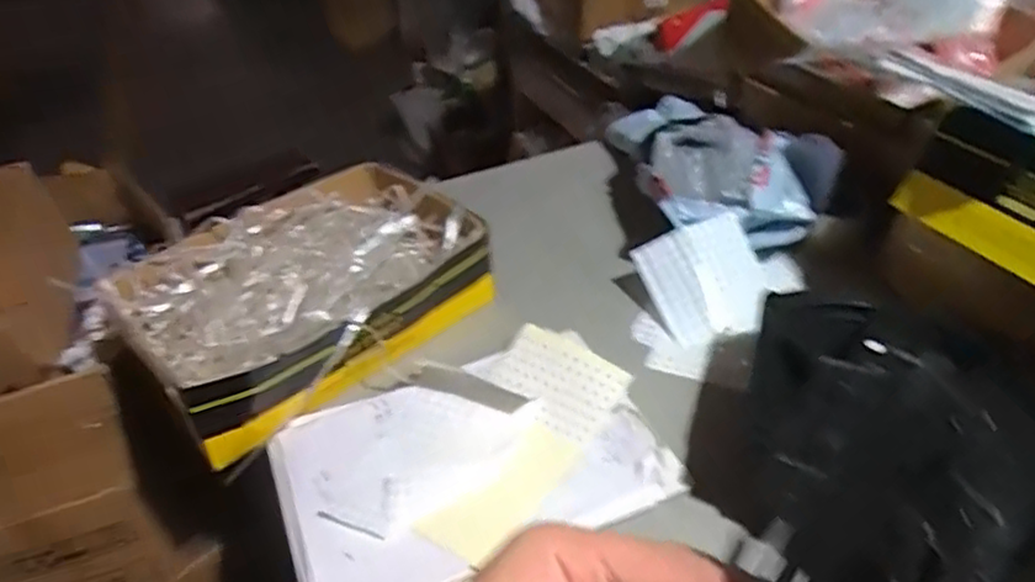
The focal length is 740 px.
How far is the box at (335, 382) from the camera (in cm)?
78.7
